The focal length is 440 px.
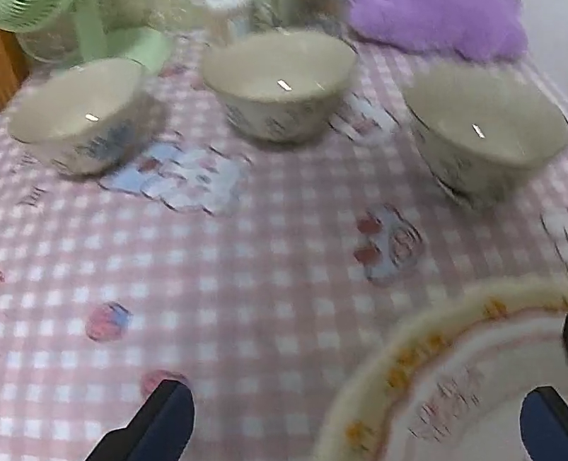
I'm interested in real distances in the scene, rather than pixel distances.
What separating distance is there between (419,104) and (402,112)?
3.86 inches

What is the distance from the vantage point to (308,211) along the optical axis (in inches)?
12.55

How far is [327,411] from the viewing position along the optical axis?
22.2cm

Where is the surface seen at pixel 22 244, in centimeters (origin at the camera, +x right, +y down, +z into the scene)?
(-22.4, 0.7, 32.2)

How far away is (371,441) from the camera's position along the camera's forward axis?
0.163 meters

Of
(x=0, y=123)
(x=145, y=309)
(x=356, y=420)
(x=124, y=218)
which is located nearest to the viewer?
(x=356, y=420)

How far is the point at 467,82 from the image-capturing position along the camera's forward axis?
318 millimetres

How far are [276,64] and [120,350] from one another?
271 mm

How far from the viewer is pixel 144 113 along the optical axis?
424 millimetres

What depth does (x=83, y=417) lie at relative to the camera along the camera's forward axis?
8.92 inches

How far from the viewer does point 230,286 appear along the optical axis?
28.1 centimetres

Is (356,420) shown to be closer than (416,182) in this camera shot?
Yes

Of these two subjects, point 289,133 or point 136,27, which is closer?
point 289,133

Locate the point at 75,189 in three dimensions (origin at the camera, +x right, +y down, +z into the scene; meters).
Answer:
(-0.189, -0.039, 0.360)

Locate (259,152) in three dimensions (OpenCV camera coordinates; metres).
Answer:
(-0.022, -0.066, 0.367)

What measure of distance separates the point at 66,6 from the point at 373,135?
0.337 m

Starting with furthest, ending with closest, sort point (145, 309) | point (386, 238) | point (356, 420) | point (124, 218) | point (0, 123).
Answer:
point (0, 123) > point (124, 218) > point (386, 238) > point (145, 309) > point (356, 420)

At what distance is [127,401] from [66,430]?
47 mm

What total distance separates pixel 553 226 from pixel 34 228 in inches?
16.88

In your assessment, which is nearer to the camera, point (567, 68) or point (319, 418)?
point (319, 418)

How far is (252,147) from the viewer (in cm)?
37.2

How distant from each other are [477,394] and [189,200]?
248 mm

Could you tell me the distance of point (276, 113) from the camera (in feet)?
1.013
